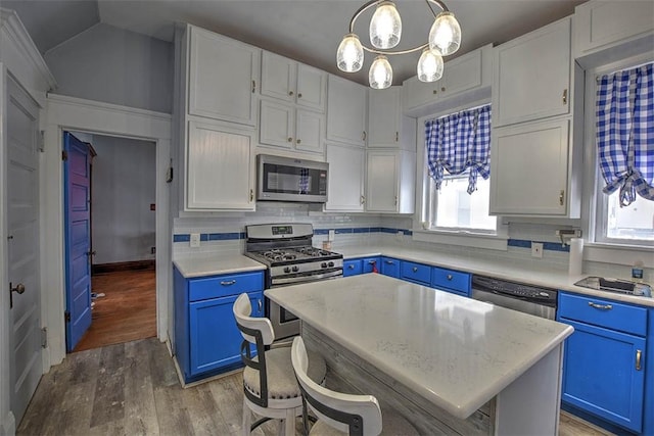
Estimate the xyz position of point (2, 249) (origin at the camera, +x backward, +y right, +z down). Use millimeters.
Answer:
(-1636, -1720, 168)

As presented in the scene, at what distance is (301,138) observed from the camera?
120 inches

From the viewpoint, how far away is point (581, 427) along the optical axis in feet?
6.39

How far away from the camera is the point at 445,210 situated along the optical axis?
3.48 metres

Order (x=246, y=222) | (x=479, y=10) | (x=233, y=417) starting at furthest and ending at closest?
(x=246, y=222) > (x=479, y=10) > (x=233, y=417)

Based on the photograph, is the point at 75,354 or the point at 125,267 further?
the point at 125,267

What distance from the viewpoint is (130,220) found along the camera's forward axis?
6.21 m

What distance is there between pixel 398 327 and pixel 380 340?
0.15m

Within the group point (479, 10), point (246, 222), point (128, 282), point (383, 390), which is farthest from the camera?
point (128, 282)

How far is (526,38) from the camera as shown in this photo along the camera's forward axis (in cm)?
240

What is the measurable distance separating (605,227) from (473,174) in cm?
110

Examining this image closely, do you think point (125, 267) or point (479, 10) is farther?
point (125, 267)

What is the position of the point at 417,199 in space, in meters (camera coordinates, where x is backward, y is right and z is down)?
(-3.60, 1.06, -0.21)

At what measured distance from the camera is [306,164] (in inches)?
120

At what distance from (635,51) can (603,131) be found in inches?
20.5

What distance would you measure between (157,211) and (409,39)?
9.30ft

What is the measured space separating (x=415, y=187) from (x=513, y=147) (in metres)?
1.23

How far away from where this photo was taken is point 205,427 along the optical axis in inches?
75.3

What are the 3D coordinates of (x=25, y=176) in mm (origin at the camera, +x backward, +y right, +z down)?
(-2094, -2048, -284)

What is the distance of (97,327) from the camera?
337 centimetres

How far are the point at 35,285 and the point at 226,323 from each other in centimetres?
143

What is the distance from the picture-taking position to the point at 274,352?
1.54m

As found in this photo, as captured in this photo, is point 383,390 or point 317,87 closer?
point 383,390
